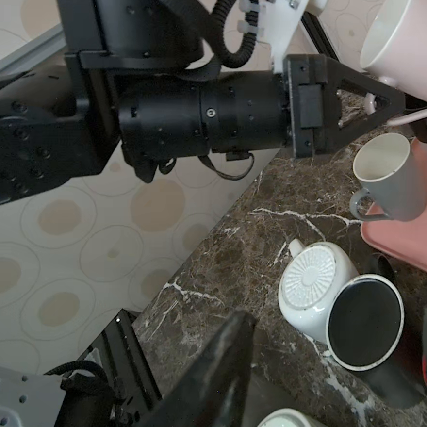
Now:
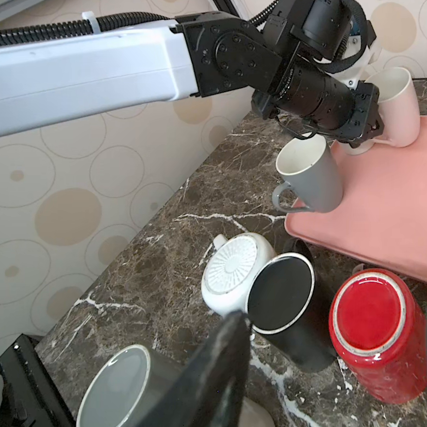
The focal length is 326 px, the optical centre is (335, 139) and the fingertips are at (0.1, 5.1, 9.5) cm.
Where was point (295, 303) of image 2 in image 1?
[383, 337]
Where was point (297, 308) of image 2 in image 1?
[386, 345]
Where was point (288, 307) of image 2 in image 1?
[375, 341]
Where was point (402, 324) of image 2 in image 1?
out of view
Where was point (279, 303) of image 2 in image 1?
[365, 334]
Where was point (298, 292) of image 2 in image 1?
[385, 326]
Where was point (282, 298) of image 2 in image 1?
[367, 329]
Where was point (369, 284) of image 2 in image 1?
out of view
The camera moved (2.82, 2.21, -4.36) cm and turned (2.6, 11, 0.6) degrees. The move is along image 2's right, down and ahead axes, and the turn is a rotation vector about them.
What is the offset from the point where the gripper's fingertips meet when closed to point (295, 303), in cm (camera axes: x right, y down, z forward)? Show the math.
Same point in image 1: (383, 337)
Lens distortion: small
Without the rotation = (383, 337) rotated by (-2.6, -11, -0.6) degrees = (323, 355)
Shift in y = 355 - 303 = 52 px
Pixels from centre = 355 - 139 = 216 px
Depth = (focal length × move down - pixels from centre × move ahead) / shift = (326 × 2.21 - 216 × (-4.36)) / 52 = (720.46 - (-941.76)) / 52 = 1662.22 / 52 = 32.0 cm
Right of the camera ≈ -3.9 cm
Down from the camera ≈ 15.0 cm
Offset = (right, down, depth) - fingertips = (-3.9, 15.0, 32.0) - (0.1, 5.1, 9.5) = (-4.0, 9.9, 22.5) cm
Between the fingers? no
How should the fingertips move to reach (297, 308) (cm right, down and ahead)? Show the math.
Same point in image 1: (386, 345)
Lens distortion: small
Without the rotation = (386, 345) rotated by (-2.6, -11, -0.6) degrees = (326, 363)
Shift in y = 363 - 308 = 55 px
Pixels from centre = 363 - 139 = 224 px
Depth = (focal length × move down - pixels from centre × move ahead) / shift = (326 × 2.21 - 224 × (-4.36)) / 55 = (720.46 - (-976.64)) / 55 = 1697.1 / 55 = 30.9 cm
Right of the camera ≈ -3.6 cm
Down from the camera ≈ 15.0 cm
Offset = (right, down, depth) - fingertips = (-3.6, 15.0, 30.9) - (0.1, 5.1, 9.5) = (-3.7, 9.9, 21.4) cm
Between the fingers? no
